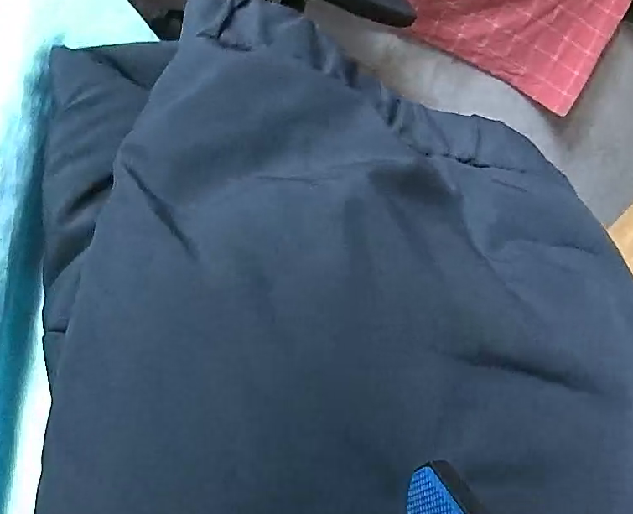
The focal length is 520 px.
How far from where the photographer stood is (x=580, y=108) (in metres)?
1.961

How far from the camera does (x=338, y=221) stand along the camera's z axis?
0.585 feet

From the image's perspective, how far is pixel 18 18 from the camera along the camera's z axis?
0.210 m

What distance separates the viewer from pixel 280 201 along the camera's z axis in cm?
17.6

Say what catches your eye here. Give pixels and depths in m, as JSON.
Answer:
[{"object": "bulky jacket", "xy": [316, 340], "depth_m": 0.153}]

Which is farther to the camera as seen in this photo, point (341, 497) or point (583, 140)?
point (583, 140)

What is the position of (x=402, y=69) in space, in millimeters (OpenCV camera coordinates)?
(341, -687, 1816)

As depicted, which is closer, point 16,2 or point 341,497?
point 341,497

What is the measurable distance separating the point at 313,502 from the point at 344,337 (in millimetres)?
52

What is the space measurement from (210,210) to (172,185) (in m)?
0.016

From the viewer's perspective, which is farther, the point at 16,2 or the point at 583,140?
the point at 583,140

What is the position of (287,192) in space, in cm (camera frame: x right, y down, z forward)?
(-1.0, -2.2, 18.0)

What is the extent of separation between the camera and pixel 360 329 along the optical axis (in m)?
0.160

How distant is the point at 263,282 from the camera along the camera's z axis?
0.157 metres

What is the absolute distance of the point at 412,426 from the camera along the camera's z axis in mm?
147

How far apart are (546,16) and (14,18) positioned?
1.970 metres

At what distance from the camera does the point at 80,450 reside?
0.112m
